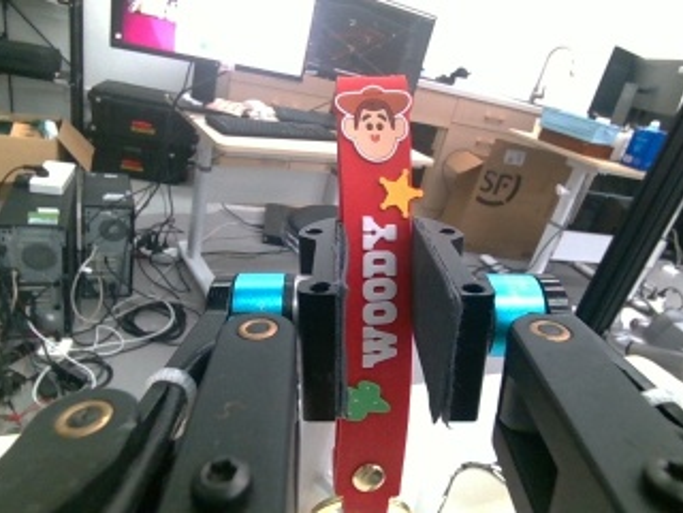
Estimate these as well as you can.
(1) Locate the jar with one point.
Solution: This photo doesn't show any jar.
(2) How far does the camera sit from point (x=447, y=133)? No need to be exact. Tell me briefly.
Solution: From the lens, point (x=447, y=133) is about 9 ft away.
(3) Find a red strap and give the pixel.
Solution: (x=374, y=289)
